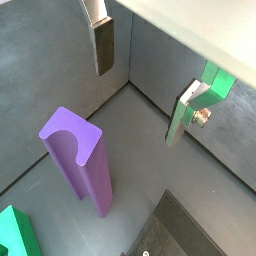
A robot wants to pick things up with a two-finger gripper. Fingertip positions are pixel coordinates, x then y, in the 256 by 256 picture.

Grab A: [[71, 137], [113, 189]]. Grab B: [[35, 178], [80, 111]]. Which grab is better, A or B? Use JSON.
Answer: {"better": "B", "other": "finger_hits_object"}

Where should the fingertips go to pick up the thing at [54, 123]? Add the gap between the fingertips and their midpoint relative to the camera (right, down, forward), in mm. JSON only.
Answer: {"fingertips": [[44, 154], [109, 139]], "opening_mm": 78, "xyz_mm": [-57, 16, 189]}

